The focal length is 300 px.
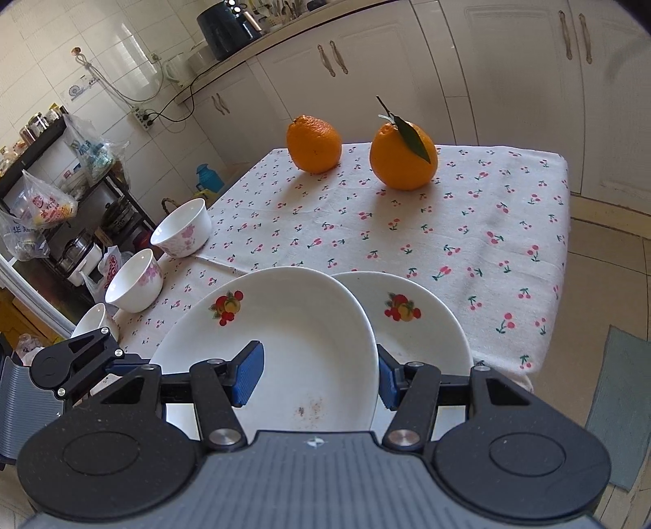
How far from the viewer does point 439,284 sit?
23.8 centimetres

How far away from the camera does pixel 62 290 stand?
3.903ft

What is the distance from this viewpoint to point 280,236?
0.386m

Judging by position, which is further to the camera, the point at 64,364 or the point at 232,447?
the point at 64,364

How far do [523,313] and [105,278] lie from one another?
58.99 inches

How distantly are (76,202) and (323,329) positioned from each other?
1.440 m

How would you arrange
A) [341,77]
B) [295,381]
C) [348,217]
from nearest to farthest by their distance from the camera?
[295,381], [348,217], [341,77]

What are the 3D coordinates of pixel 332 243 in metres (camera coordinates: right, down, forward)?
(0.019, -0.040, 0.333)

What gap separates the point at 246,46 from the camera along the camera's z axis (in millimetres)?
1088

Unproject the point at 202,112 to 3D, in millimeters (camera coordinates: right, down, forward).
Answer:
(-715, -1057, 1628)

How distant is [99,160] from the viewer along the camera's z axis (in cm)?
105.8

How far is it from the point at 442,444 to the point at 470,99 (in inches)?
40.05

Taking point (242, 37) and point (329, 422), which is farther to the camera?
point (242, 37)

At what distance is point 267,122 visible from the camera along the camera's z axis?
1.405m

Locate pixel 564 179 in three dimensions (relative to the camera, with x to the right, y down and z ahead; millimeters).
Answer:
(282, -113, 243)

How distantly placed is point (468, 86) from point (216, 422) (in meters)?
1.019

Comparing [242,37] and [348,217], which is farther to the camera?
[242,37]

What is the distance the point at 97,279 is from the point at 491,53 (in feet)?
6.095

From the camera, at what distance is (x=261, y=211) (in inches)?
17.87

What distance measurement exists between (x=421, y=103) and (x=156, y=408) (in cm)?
109.2

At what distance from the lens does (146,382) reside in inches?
3.01

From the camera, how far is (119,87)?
1291mm

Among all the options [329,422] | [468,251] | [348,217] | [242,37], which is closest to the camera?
[329,422]
